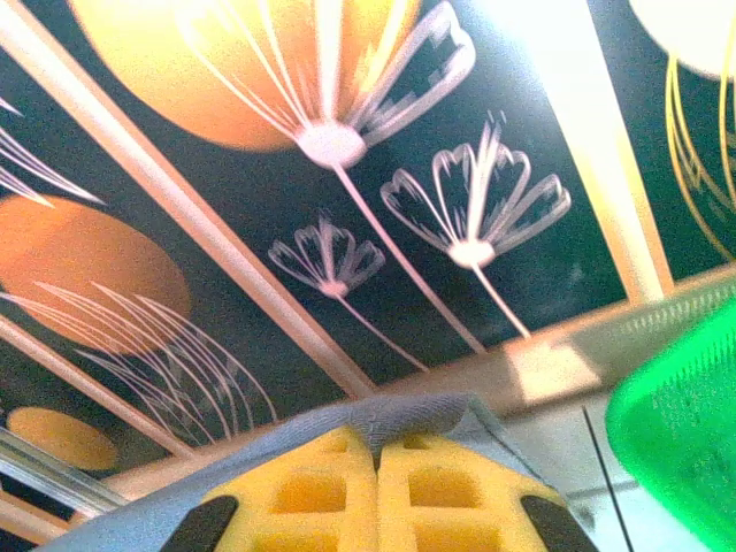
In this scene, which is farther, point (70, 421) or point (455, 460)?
point (70, 421)

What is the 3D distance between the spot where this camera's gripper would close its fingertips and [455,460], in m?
0.024

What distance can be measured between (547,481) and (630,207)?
30.3cm

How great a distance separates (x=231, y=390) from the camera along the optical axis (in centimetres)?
61.7

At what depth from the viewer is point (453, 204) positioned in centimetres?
41.6

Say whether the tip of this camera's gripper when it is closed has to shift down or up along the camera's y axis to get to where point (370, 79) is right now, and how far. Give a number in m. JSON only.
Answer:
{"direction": "up", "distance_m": 0.192}

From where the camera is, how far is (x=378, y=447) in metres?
0.078

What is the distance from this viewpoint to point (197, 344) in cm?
56.5

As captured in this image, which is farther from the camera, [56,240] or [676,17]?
[56,240]

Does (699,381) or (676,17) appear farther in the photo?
(699,381)

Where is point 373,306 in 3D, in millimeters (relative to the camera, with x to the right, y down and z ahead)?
(6, 28, 501)

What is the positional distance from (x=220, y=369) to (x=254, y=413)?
96mm

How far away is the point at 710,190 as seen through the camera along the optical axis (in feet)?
1.271

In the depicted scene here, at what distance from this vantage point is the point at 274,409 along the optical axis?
2.088ft

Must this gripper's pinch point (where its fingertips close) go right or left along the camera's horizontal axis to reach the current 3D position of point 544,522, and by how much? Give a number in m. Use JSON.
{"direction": "right", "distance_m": 0.020}

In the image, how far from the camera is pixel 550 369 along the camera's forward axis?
21.13 inches

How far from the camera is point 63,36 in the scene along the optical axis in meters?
0.353

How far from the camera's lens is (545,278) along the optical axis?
45.8 centimetres

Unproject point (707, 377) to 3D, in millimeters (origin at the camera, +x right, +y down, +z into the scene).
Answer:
(320, 91, 423)

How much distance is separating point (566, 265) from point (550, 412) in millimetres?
207

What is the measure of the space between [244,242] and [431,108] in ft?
0.738

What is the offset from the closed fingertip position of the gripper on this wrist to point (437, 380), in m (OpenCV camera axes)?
(0.085, 0.089, 0.473)

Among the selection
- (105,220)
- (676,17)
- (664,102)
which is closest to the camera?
(676,17)

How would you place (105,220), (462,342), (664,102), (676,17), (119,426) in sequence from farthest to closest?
(119,426), (462,342), (105,220), (664,102), (676,17)

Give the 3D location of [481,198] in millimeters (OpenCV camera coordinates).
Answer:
(103, -74, 410)

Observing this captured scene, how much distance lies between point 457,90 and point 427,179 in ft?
0.260

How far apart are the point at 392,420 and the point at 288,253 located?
39.5 cm
